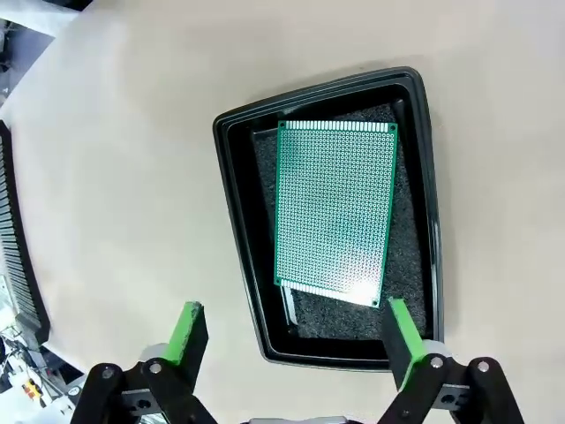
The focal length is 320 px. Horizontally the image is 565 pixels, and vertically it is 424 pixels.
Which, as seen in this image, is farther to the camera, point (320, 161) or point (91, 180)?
point (91, 180)

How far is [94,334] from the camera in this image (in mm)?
436

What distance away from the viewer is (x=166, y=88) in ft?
0.870

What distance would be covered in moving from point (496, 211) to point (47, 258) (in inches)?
25.13

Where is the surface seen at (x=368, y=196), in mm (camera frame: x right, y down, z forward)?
(53, -14, 192)

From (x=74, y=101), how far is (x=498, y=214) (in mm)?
470

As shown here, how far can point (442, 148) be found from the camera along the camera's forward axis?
0.595 ft

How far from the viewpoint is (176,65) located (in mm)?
255

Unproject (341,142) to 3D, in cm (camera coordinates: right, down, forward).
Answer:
(3.6, -4.7, 19.3)

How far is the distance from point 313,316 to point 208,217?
12.3 centimetres

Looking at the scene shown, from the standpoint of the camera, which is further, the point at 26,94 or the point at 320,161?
the point at 26,94

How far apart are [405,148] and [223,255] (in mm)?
175

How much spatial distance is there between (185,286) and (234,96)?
0.616ft

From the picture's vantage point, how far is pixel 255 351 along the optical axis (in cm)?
28.4

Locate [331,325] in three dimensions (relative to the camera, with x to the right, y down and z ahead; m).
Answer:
(0.035, 0.079, 0.224)

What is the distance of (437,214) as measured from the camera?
16.2 cm

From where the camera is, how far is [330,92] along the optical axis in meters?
0.174

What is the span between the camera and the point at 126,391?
0.087m

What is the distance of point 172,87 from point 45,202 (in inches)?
13.61

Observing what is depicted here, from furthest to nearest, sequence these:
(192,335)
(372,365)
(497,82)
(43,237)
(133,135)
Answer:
(43,237), (133,135), (372,365), (497,82), (192,335)

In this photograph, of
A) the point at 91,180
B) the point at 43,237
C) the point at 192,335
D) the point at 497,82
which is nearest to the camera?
the point at 192,335

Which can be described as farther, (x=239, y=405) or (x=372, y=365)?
(x=239, y=405)

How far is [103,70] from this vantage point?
0.301m
